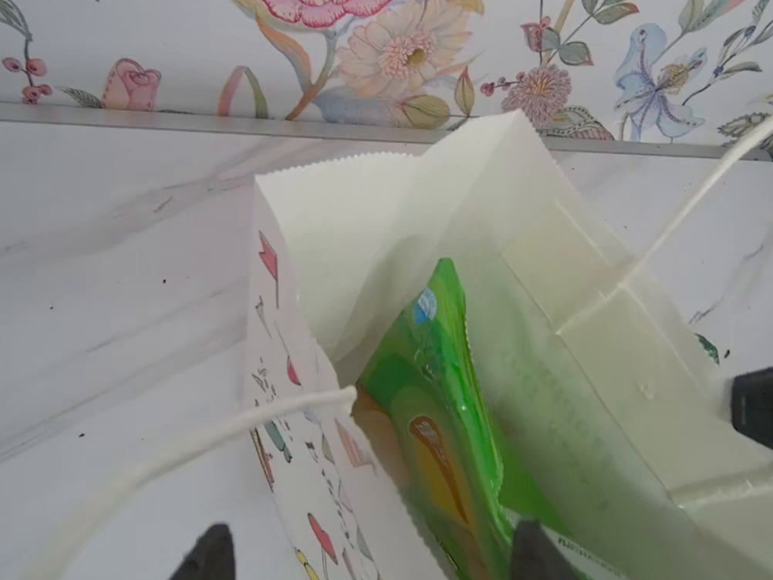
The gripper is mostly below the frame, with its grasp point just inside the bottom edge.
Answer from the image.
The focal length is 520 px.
Along the gripper's pointing direction, the paper bag at [724, 531] lies ahead of the fingertips by 6.4 cm.
In the photo, the paper bag at [724, 531] is found to the right of the gripper.
